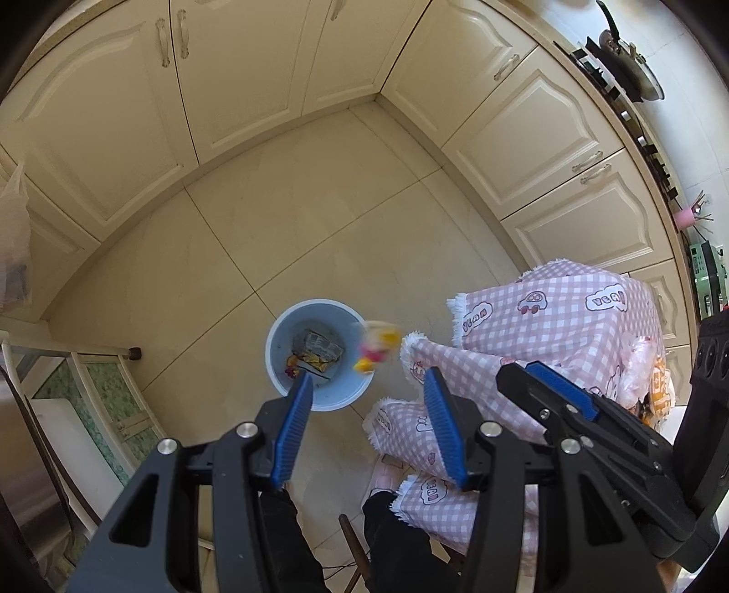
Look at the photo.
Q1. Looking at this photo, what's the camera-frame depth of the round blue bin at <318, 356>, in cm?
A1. 78.3 cm

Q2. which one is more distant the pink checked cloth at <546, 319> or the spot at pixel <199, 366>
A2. The spot at pixel <199, 366>

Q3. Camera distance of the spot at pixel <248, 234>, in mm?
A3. 829 mm

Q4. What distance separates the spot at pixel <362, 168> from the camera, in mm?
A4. 1004 mm

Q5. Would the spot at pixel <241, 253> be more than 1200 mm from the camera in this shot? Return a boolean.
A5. False

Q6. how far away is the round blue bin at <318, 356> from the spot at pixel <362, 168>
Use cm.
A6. 72.4 cm

